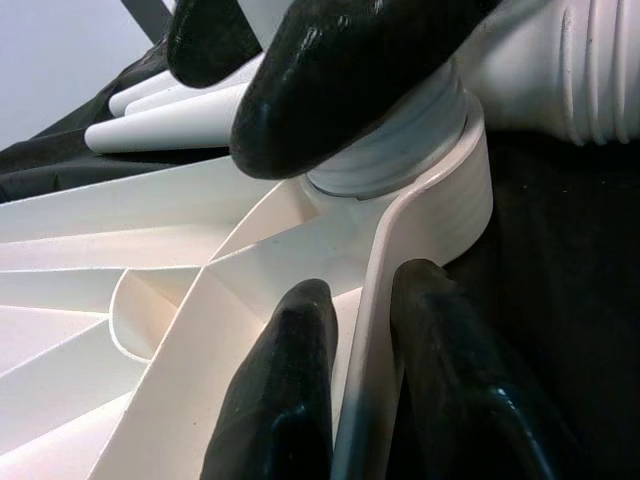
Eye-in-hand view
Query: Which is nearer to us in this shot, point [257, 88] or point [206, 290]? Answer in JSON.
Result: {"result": "point [257, 88]"}
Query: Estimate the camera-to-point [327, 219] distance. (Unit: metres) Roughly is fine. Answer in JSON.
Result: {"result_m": 0.13}
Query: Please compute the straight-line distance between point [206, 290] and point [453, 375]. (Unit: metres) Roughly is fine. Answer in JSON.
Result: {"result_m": 0.10}
